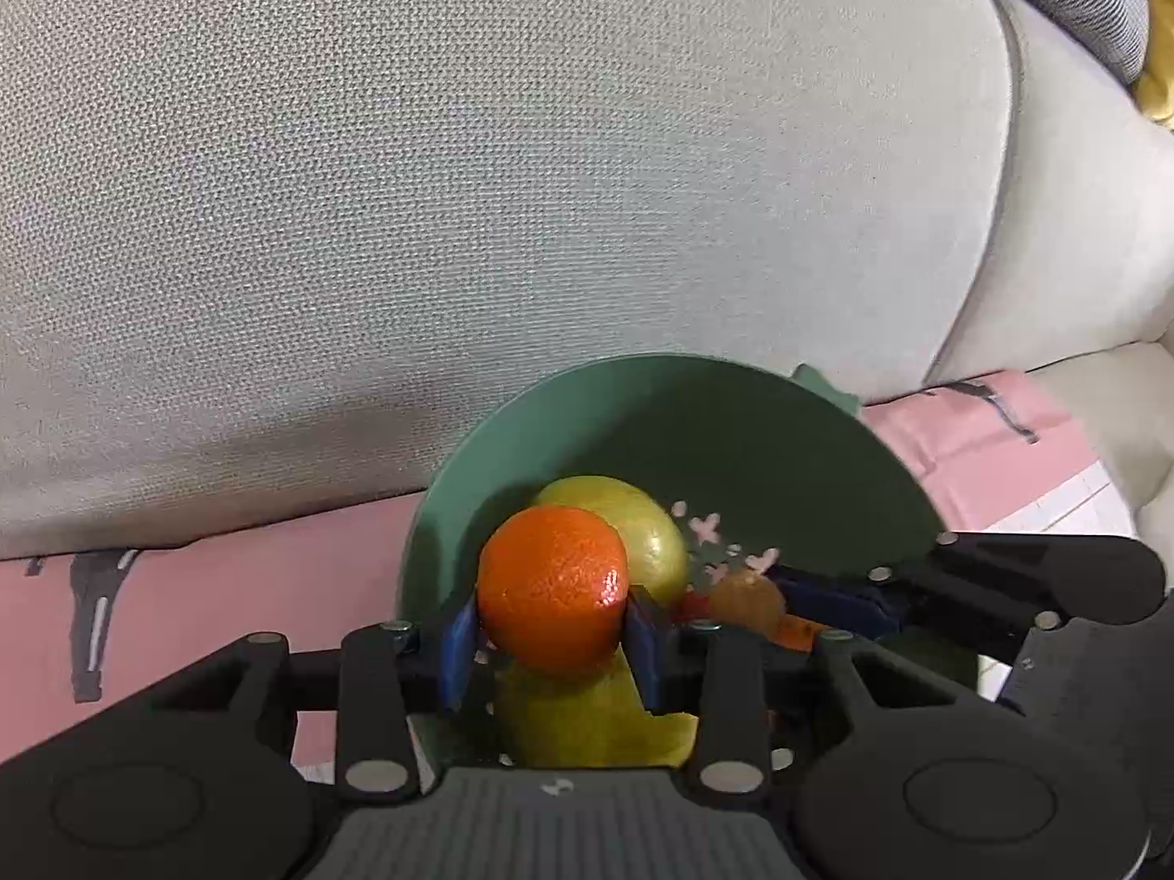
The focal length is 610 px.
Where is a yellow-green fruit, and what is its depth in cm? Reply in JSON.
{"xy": [654, 543], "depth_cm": 20.3}
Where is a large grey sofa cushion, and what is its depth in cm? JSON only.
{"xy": [253, 203], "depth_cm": 17.3}
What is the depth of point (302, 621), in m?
0.224
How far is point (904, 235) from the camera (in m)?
0.277
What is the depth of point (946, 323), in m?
0.347
